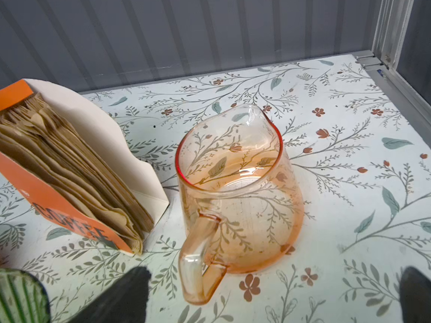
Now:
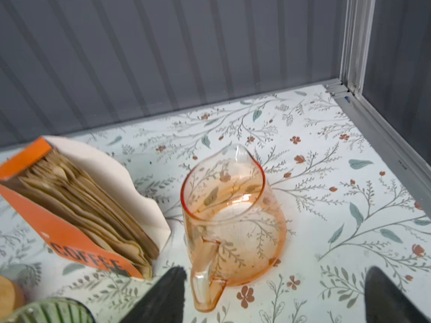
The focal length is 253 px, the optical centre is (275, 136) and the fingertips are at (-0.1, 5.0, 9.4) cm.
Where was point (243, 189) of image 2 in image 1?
[255, 161]
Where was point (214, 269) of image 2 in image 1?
[213, 251]
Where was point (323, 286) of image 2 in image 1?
[347, 284]
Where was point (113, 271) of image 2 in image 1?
[100, 241]
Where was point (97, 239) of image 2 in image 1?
[76, 202]
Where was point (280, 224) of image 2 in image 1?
[297, 205]
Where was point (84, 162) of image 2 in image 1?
[71, 112]
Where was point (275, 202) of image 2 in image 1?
[293, 179]
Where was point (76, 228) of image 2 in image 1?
[50, 186]
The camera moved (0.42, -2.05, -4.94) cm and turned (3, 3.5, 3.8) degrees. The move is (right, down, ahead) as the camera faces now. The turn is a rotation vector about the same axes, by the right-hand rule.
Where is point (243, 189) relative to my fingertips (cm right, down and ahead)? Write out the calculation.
Match in image 1: (255, 161)
Lens distortion: small, but non-square pixels can throw off triangulation
Estimated depth: about 31.7 cm
Right of the camera: about -4.0 cm
Down from the camera: about 6.2 cm
Offset = (right, down, depth) - fingertips = (-4.0, 6.2, 31.7) - (-0.1, 5.0, 9.4) = (-3.9, 1.2, 22.3) cm
Between the fingers? no
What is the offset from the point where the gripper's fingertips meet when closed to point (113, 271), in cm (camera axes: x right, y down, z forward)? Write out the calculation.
Match in image 1: (100, 241)
Lens distortion: small
Corrected for the turn = (100, 241) rotated by (-3, -3.5, -3.8) degrees = (80, 275)
Shift in x = 80 - 113 = -33 px
Pixels from centre = 80 - 275 = -195 px
Depth = (focal length * move right - pixels from centre * move ahead) / shift = (253 * 0.42 - (-195) * (-4.94)) / (-33) = (106.26 - 963.3) / (-33) = -857.04 / (-33) = 26.0 cm
Right of the camera: about -16.6 cm
Down from the camera: about 13.0 cm
Offset = (right, down, depth) - fingertips = (-16.6, 13.0, 26.0) - (-0.1, 5.0, 9.4) = (-16.5, 8.0, 16.6) cm
Between the fingers? no
